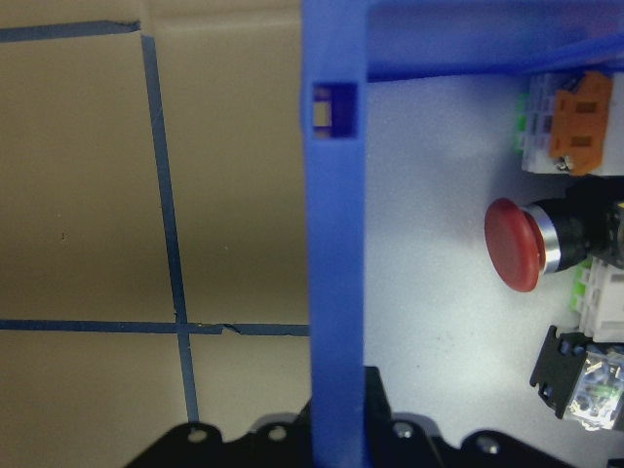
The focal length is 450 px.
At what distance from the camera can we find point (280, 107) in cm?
33.0

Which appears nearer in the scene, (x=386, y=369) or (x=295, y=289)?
(x=386, y=369)

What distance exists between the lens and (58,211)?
0.371 metres

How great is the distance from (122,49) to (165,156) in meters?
0.083

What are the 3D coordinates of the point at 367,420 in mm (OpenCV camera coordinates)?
(14, 52, 125)

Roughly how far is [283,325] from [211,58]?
8.36 inches

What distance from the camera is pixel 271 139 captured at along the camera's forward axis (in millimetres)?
336

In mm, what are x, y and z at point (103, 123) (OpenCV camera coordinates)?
(-164, -85, 349)

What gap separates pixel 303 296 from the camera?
362mm

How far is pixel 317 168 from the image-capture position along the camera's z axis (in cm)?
8.8

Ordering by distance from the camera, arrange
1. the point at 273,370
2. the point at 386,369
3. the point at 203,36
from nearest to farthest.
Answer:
the point at 386,369 < the point at 203,36 < the point at 273,370

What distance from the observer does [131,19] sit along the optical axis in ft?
1.079

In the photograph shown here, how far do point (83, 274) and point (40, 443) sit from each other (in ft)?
0.610

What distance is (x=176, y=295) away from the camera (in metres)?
0.376

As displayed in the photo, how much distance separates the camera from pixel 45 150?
14.18 inches

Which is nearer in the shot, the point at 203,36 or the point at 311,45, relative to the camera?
the point at 311,45

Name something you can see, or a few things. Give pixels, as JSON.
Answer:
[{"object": "red button", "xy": [514, 244]}]

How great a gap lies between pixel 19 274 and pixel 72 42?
0.659ft
